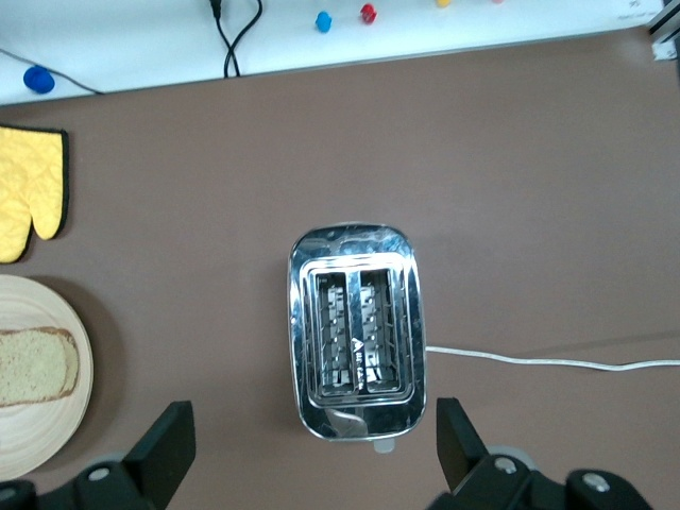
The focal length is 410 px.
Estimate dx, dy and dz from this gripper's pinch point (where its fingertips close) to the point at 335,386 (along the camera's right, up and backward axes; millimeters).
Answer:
(2, -92, -317)

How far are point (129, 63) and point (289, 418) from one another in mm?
643

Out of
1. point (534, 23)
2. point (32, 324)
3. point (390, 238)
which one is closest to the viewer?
point (390, 238)

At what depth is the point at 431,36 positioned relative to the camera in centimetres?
69.4

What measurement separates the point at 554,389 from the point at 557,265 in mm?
195

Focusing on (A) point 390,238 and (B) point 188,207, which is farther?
(B) point 188,207

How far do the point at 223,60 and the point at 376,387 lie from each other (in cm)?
58.0

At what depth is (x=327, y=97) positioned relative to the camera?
26.99 inches

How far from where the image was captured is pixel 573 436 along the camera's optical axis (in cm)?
62.9

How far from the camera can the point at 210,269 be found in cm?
65.8

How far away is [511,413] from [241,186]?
1.831 ft

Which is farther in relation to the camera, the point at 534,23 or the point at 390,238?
the point at 534,23

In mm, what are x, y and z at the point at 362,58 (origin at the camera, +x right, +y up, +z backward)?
(34, 334, -691)

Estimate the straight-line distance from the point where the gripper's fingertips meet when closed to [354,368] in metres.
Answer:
0.31

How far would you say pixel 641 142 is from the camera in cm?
67.6

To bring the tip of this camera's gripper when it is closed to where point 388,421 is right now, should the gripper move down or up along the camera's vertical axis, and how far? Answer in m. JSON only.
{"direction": "down", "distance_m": 0.123}

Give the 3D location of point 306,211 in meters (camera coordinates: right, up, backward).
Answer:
(-0.058, 0.072, -0.666)

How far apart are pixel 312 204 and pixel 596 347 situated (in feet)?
1.65

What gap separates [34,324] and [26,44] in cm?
47.4

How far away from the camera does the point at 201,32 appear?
69.4 cm

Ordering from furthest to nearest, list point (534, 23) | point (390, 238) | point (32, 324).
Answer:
point (534, 23)
point (32, 324)
point (390, 238)

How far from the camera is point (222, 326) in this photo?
649mm

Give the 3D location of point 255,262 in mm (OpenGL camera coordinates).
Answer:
(-139, -10, -658)

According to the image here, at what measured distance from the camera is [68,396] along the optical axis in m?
0.61

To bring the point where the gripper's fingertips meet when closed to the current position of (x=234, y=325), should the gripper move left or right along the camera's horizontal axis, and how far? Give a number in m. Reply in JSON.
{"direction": "left", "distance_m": 0.160}

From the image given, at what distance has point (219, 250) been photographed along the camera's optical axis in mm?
661

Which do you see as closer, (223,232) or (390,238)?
(390,238)
